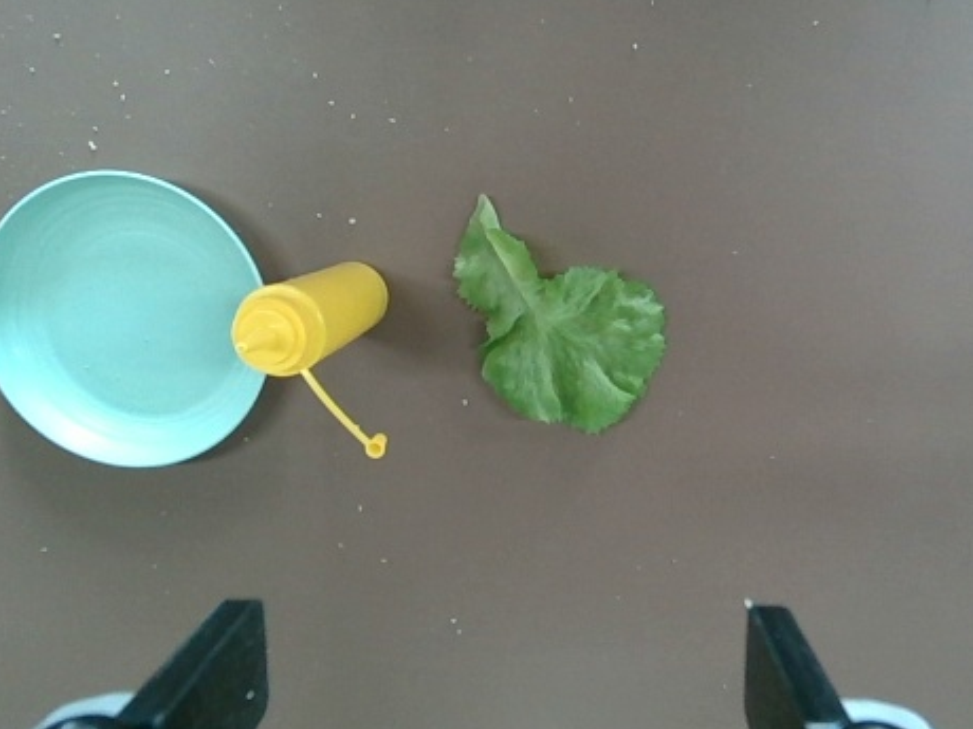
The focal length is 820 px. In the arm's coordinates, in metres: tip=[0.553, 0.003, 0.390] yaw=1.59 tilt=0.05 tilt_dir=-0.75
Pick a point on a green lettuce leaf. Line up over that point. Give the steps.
Green lettuce leaf: at (574, 349)
Where the gripper would land: (567, 328)
Offset right in the image ≈ 0.004 m
Offset up in the image ≈ -0.015 m
Image right, in the arm's axes = (cos(yaw), sin(yaw)) = (cos(1.59), sin(1.59)) = (-0.019, 1.000)
Image up, in the arm's axes = (-sin(yaw), cos(yaw)) = (-1.000, -0.019)
Move = offset right × image right + offset up × image up = 0.004 × (-0.019, 1.000) + (-0.015) × (-1.000, -0.019) = (0.015, 0.004) m
Goal = tip + move = (0.553, 0.003) + (0.015, 0.004) = (0.568, 0.007) m
Distance to move = √(0.015² + 0.004²) = 0.016 m
Lined up already (within 0.02 m)? 0.016 < 0.02, so yes
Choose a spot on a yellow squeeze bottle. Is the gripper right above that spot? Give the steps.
Yellow squeeze bottle: at (297, 322)
Where the gripper would land: (567, 328)
Offset right in the image ≈ -0.130 m
Offset up in the image ≈ 0.025 m
Image right, in the arm's axes = (cos(yaw), sin(yaw)) = (cos(1.59), sin(1.59)) = (-0.019, 1.000)
Image up, in the arm's axes = (-sin(yaw), cos(yaw)) = (-1.000, -0.019)
Move = offset right × image right + offset up × image up = -0.130 × (-0.019, 1.000) + 0.025 × (-1.000, -0.019) = (-0.023, -0.130) m
Goal = tip + move = (0.553, 0.003) + (-0.023, -0.130) = (0.530, -0.127) m
Distance to move = √((-0.023)² + (-0.130)²) = 0.132 m
Lined up (within 0.02 m)? 0.132 ≥ 0.02, so no
